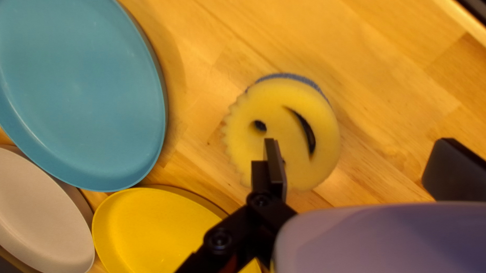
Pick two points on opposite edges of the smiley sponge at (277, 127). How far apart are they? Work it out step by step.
Physical size ≈ 10.1 cm
Edges: (256, 82), (307, 189)
Apparent size = sqrt((307 - 256)^2 + (189 - 82)^2) = 119 px
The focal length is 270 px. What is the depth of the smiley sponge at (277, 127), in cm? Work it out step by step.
Depth = focal length * physical size / apparent size = 270 * 10.1 / 119 = 22.9 cm
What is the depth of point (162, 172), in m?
0.325
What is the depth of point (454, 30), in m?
0.191
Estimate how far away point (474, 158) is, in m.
0.118
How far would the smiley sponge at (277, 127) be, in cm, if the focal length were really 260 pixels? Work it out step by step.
Depth = focal length * physical size / apparent size = 260 * 10.1 / 119 = 22.1 cm
